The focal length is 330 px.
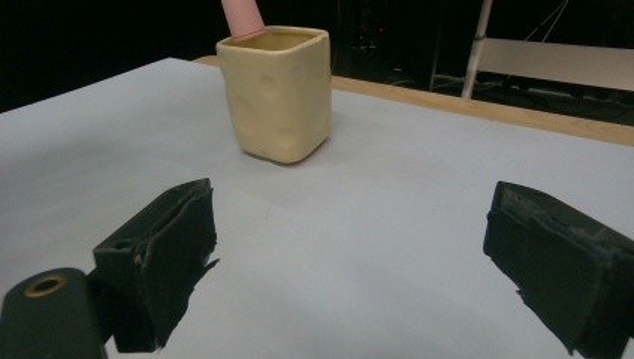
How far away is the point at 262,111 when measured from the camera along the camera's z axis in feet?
0.94

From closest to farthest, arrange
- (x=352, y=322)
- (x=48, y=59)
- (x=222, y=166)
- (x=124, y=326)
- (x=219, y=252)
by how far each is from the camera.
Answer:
(x=124, y=326) < (x=352, y=322) < (x=219, y=252) < (x=222, y=166) < (x=48, y=59)

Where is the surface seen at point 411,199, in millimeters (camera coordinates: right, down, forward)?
(80, 17, 272)

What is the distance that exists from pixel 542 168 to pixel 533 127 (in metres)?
0.12

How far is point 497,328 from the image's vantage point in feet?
0.60

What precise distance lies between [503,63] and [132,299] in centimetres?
176.9

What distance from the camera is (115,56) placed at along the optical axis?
87.3 centimetres

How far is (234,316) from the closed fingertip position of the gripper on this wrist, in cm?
12.9

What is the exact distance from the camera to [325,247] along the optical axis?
236 mm

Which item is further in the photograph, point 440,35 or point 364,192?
point 440,35

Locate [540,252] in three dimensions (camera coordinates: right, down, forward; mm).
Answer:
(50, 16, 72)

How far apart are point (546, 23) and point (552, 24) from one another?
0.084 feet

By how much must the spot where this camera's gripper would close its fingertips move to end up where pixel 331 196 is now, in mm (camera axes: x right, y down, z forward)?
(4, 9, 169)

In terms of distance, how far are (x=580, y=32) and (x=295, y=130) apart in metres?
1.75

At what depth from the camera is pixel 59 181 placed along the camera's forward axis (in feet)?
1.05

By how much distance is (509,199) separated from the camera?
0.267 ft

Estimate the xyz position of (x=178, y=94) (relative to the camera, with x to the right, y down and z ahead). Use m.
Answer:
(-0.208, -0.127, 0.491)

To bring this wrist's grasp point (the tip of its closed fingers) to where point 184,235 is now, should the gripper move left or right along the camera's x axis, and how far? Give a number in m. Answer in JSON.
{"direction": "left", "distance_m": 0.039}

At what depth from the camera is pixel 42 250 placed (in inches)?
9.78

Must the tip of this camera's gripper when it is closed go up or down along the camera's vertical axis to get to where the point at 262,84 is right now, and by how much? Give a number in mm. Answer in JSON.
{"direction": "up", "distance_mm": 85}

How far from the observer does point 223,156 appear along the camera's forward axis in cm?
34.4

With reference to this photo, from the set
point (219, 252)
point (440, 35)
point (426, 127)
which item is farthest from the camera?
point (440, 35)

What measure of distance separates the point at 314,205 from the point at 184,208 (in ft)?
0.66

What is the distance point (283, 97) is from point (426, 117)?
0.20 m

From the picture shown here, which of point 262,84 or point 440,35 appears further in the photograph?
point 440,35

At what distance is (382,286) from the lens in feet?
0.68

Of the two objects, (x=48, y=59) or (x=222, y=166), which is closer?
(x=222, y=166)
